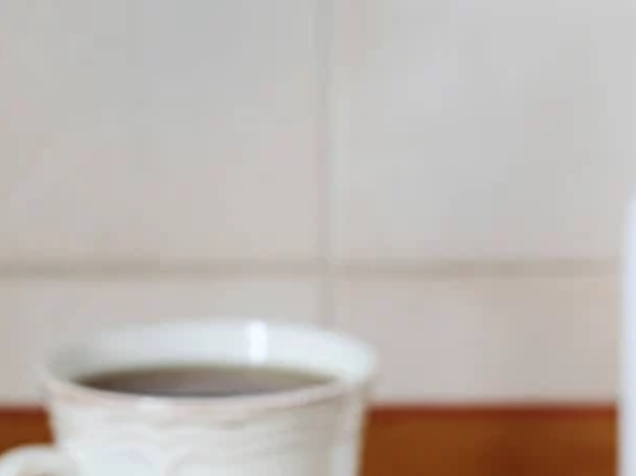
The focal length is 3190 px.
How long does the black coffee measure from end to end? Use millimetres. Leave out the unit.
70

